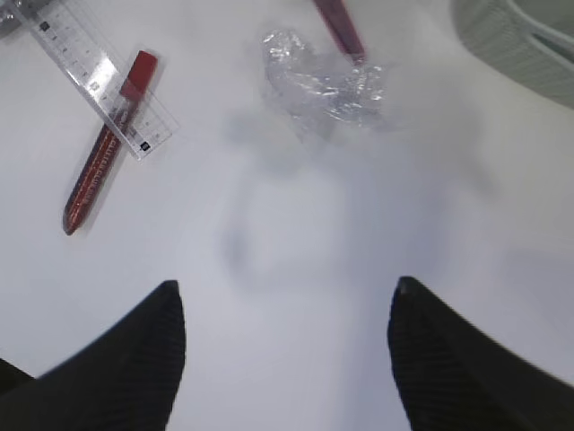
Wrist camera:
I need to move sideways to line up with the crumpled plastic sheet at pixel (x=322, y=83), and the move is 3 cm to the right.
To line the gripper up with the red glue pen at pixel (x=106, y=152), it needs to move 11 cm to the left.
To face the crumpled plastic sheet at pixel (x=322, y=83) head-on, the arm should shift in its camera frame up.
As far as I can tell, the red glue pen at pixel (x=106, y=152) is 29 cm from the camera.
